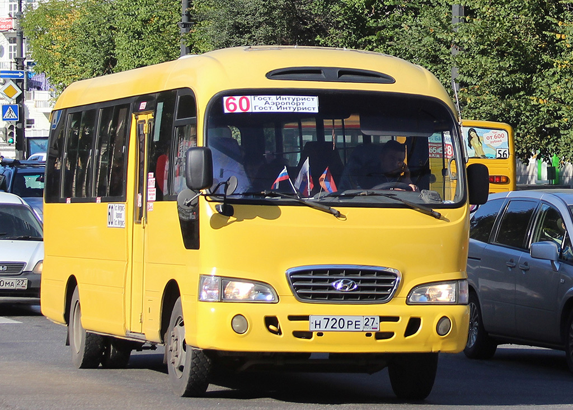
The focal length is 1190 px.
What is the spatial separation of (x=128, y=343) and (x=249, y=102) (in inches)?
140

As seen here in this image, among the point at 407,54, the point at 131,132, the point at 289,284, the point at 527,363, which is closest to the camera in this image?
the point at 289,284

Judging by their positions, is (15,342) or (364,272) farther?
(15,342)

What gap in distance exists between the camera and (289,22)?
4228cm

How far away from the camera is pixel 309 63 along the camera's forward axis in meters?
8.70

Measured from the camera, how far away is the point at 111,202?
10.3 metres

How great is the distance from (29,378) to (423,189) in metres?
3.74

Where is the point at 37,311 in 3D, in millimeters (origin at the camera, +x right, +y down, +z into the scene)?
(-3721, 1591, 17844)

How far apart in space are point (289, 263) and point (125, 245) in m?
2.32

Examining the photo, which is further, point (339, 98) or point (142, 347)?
point (142, 347)

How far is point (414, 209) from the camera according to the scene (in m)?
8.34

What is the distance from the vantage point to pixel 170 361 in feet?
29.2

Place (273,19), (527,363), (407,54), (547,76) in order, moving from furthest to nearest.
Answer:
(273,19)
(407,54)
(547,76)
(527,363)

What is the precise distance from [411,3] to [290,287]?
93.6 ft

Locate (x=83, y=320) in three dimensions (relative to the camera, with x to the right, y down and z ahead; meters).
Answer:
(-1.86, 1.06, 10.88)

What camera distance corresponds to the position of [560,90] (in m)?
22.8

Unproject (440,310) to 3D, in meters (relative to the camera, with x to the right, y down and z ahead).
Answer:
(1.06, 0.73, 8.26)

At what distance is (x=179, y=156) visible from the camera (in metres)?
8.91

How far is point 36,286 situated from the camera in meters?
16.5

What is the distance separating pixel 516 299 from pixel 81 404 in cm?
510

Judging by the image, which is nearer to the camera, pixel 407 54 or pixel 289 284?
pixel 289 284

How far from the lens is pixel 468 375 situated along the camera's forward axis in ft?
36.4

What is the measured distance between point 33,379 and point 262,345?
2766 mm
